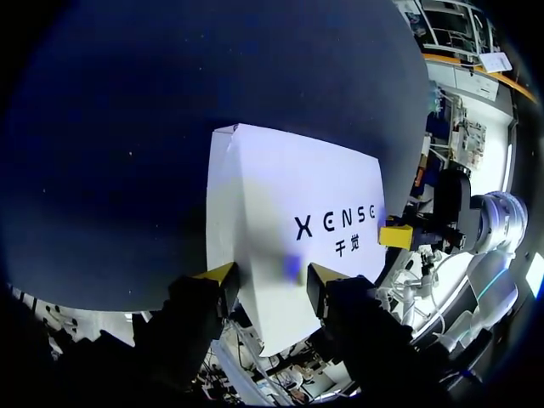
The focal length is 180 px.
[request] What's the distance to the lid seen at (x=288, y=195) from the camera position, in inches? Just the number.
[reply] 4.0
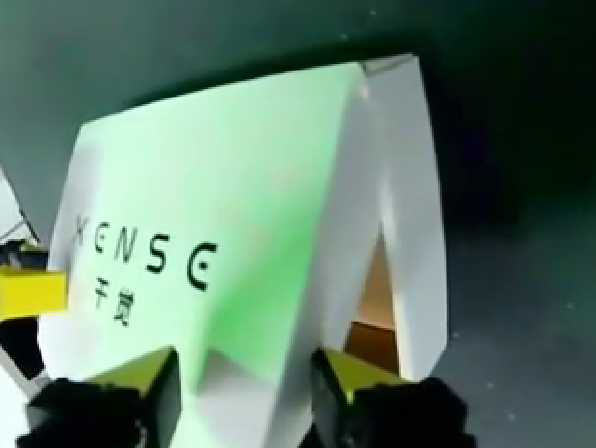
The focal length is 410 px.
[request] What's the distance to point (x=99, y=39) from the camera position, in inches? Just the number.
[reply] 9.1
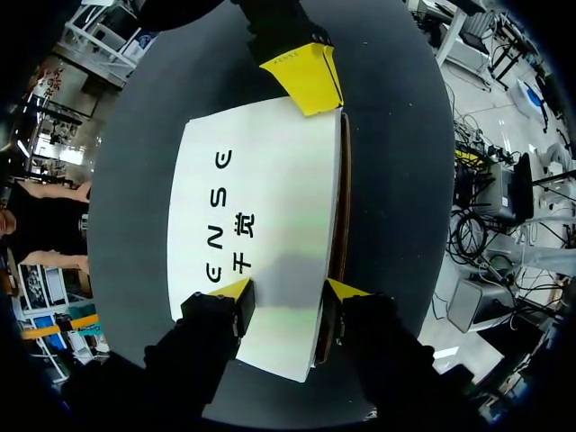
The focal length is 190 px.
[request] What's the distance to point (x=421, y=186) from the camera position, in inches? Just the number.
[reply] 5.4
